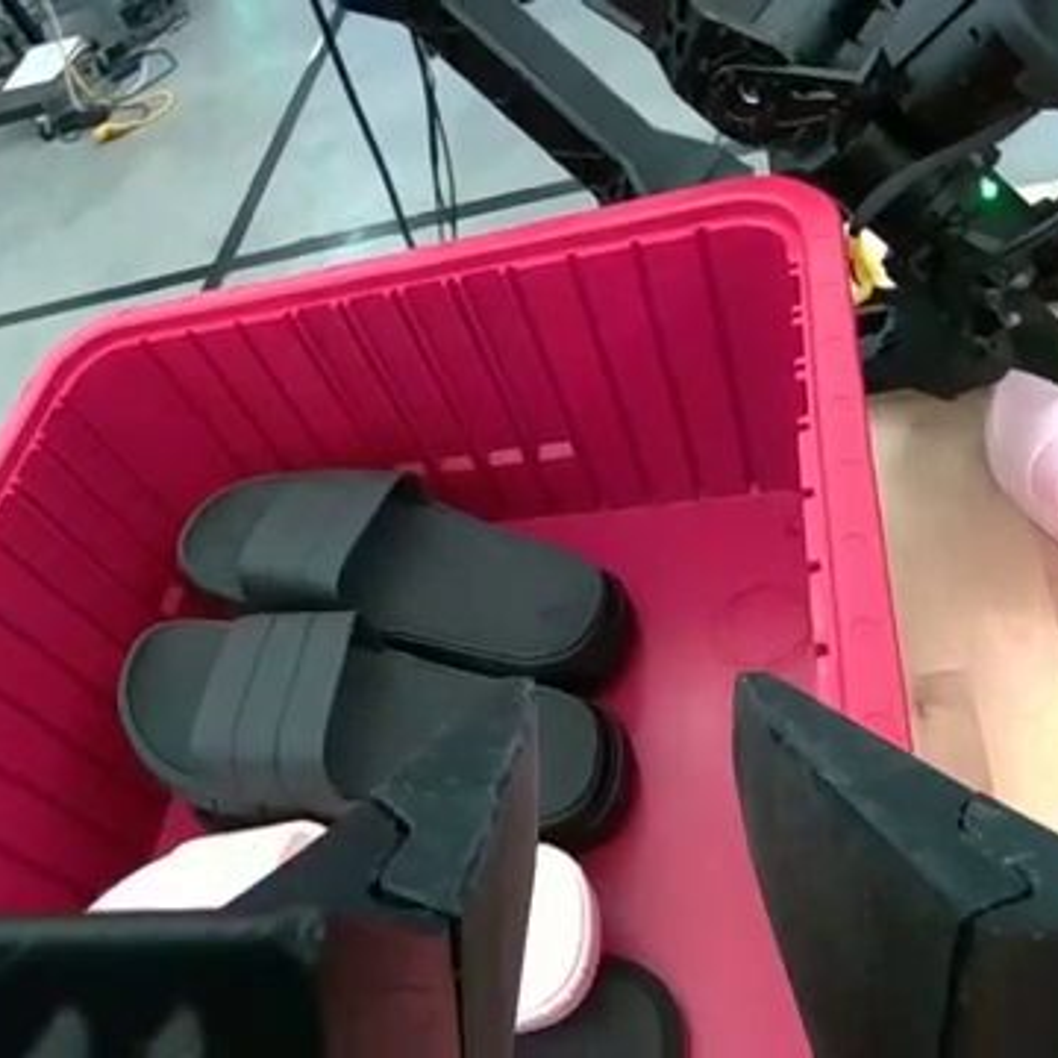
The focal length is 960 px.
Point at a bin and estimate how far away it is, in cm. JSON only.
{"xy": [589, 365], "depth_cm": 53.4}
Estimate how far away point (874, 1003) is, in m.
0.073
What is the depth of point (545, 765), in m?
0.482
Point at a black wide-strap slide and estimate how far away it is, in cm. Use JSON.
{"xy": [321, 539], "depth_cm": 53.9}
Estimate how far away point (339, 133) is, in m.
2.937
